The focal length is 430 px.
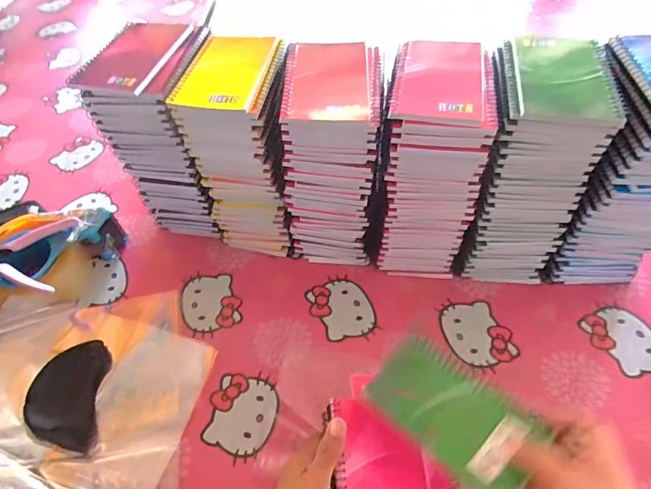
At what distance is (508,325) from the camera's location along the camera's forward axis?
0.52m

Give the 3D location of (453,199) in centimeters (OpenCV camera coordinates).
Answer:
(13.2, -4.7, 46.0)

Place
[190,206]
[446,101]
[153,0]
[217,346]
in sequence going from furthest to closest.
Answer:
[153,0], [190,206], [217,346], [446,101]

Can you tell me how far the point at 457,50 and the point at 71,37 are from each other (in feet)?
2.85

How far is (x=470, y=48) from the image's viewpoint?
457mm

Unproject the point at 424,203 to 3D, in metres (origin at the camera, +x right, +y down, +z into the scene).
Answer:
(0.105, -0.044, 0.469)

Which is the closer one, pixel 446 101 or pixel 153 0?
pixel 446 101

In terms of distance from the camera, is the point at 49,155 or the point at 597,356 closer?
the point at 597,356

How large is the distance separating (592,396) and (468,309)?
5.78 inches

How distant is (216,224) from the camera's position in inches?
22.20

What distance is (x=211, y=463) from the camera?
425 mm

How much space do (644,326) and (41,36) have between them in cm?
119.2

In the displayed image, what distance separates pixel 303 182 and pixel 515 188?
21.5cm

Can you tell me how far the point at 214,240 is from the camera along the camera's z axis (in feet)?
1.92

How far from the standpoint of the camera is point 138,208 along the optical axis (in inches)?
24.67

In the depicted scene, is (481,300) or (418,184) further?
(481,300)

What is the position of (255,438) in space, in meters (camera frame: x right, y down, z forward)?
(-0.073, 0.200, 0.439)

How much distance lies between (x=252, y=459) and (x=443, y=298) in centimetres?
28.6

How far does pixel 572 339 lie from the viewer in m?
0.51

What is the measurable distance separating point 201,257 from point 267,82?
9.89 inches

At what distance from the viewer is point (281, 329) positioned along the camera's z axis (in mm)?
513

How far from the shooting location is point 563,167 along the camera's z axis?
427 millimetres

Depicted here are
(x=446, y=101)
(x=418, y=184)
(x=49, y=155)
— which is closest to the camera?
(x=446, y=101)
